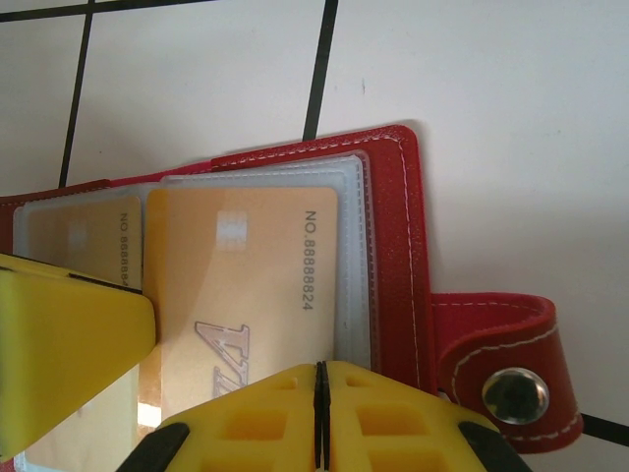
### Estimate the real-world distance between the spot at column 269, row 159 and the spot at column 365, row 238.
Going straight from the spot at column 269, row 159 to the spot at column 365, row 238 covers 0.037 m.

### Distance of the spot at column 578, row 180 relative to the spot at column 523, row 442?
The direct distance between the spot at column 523, row 442 and the spot at column 578, row 180 works out to 0.057 m.

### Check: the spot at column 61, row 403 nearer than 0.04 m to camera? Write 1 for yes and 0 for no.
0

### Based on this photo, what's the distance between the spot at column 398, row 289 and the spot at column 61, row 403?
The vector from the spot at column 398, row 289 to the spot at column 61, row 403 has a length of 0.076 m.

